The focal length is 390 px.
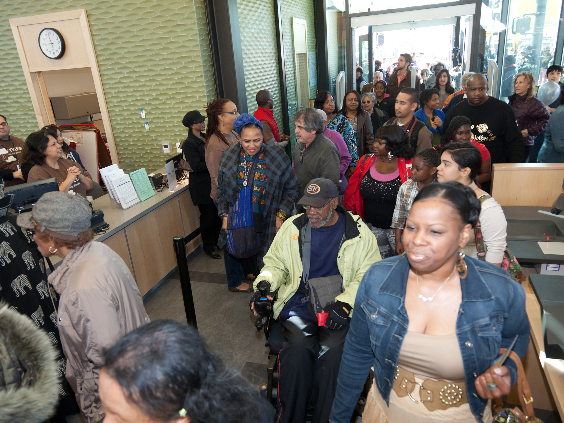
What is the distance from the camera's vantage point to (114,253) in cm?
194

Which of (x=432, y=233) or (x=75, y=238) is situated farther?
(x=75, y=238)

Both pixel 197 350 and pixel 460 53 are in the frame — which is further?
pixel 460 53

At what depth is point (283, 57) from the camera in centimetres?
737

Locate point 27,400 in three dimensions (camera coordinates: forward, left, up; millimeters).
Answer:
(1125, 747, -553)

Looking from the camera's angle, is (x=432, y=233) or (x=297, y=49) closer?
(x=432, y=233)

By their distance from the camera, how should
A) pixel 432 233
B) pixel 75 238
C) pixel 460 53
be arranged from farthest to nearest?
pixel 460 53 → pixel 75 238 → pixel 432 233

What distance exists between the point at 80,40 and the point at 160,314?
13.1 feet

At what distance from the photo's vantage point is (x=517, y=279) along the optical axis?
2.32 meters

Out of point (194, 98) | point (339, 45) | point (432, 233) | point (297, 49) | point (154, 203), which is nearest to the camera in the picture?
point (432, 233)

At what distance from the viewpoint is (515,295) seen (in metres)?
1.32

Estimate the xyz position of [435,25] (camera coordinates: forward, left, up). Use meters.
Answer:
(6.83, -2.69, 3.26)

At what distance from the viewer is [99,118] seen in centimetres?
801

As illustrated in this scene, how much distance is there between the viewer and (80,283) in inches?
67.4

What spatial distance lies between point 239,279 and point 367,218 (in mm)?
1462

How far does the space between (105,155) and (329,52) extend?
22.1 ft

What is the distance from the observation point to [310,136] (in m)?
3.50

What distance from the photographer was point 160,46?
504cm

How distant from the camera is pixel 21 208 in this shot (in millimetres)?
2771

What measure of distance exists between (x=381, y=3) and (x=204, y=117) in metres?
4.68

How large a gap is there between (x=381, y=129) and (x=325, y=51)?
7.59m

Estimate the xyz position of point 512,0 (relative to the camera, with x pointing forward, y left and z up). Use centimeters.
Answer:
(815, -480, 439)

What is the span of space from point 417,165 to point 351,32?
17.6ft
